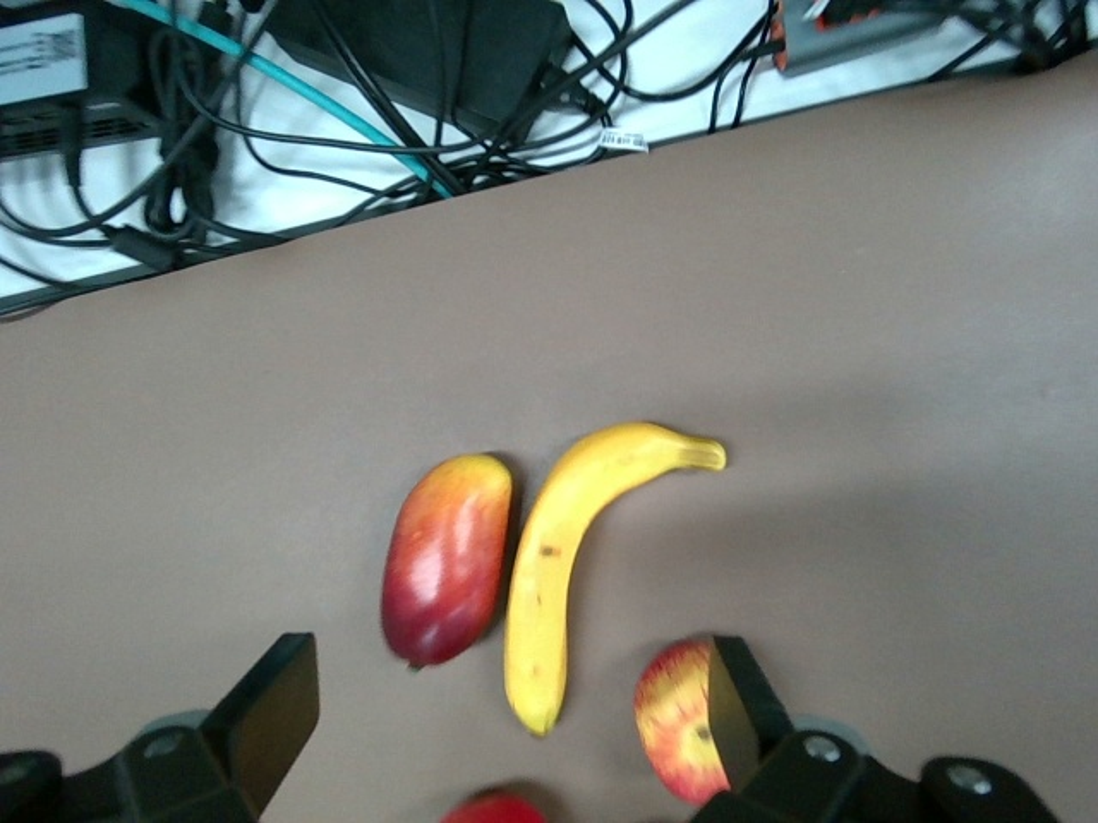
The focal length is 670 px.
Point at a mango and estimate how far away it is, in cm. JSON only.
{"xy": [448, 556], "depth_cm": 35.0}
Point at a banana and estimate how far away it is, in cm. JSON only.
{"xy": [567, 568], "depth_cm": 35.9}
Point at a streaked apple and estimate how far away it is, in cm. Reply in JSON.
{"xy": [685, 722], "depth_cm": 31.9}
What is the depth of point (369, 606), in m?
0.407
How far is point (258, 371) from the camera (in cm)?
42.8
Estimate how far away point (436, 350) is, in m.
0.413
